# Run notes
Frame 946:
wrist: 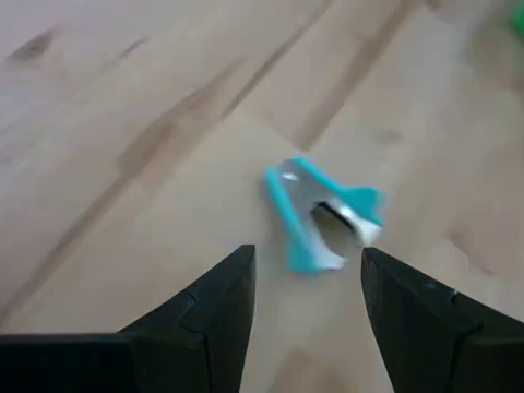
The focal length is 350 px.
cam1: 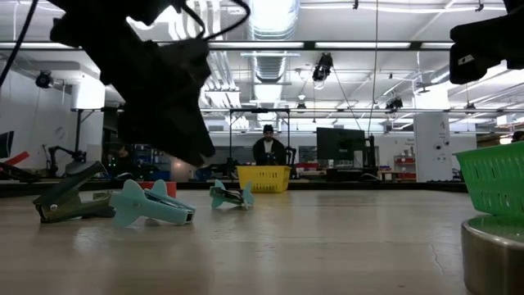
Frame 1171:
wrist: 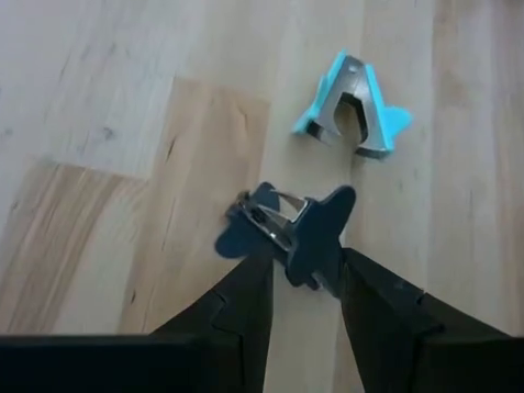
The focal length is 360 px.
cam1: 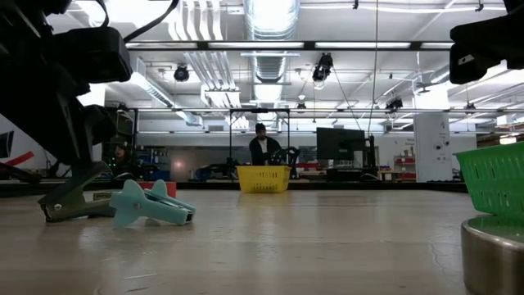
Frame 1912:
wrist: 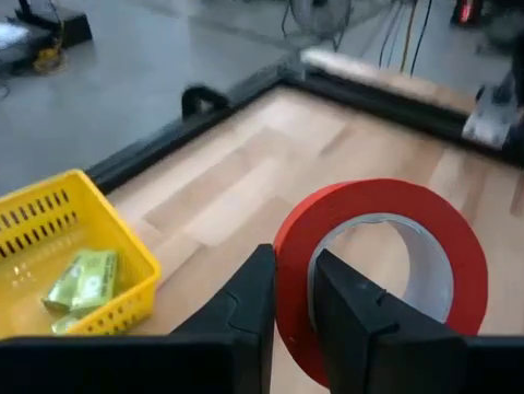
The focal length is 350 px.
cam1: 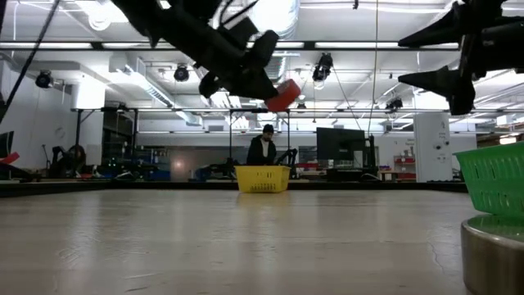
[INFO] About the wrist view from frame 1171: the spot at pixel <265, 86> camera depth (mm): 197
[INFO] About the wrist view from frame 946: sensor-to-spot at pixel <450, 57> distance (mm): 283
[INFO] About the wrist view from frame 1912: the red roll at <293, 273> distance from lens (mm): 97
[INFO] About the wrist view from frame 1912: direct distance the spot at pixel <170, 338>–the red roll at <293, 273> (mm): 64
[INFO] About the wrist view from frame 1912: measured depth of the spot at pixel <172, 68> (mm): 2648
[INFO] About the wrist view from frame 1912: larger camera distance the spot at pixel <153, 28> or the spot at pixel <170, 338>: spot at pixel <153, 28>
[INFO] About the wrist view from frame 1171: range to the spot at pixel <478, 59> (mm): 256
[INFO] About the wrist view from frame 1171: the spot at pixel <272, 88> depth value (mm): 198
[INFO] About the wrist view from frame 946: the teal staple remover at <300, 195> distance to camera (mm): 189
